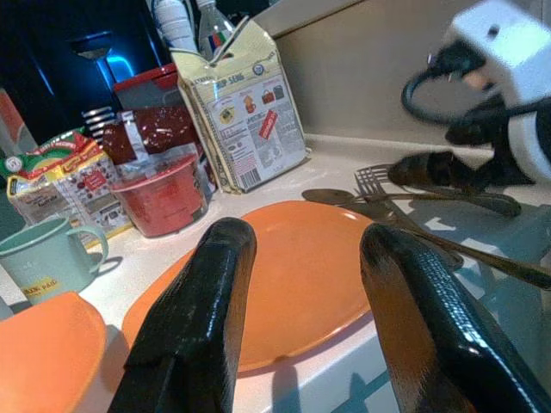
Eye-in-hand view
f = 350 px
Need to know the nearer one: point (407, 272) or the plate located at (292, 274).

Of the plate located at (292, 274) and point (407, 272), the one nearer the lens is point (407, 272).

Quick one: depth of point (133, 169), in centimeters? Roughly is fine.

Measured from the camera, point (133, 169) is 54 centimeters away.

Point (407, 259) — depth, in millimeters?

From the lens, point (407, 259) is about 74 millimeters away.

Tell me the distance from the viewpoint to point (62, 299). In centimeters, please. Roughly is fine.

In camera coordinates, point (62, 299) has a depth of 26 centimeters.

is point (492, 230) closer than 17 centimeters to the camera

no

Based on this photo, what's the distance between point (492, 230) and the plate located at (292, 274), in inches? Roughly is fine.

Measured in 3D, the distance from point (492, 230) to the plate located at (292, 274) is 7 inches.

